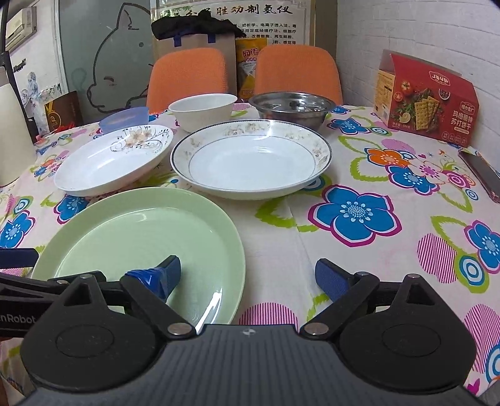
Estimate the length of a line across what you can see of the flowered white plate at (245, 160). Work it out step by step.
Actual span: about 17.0 cm
Edge pixels: (170, 159), (331, 159)
Span in pixels = 331 - 170 = 161 px
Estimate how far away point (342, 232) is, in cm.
18.9
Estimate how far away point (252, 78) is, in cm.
114.9
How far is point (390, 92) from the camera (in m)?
0.361
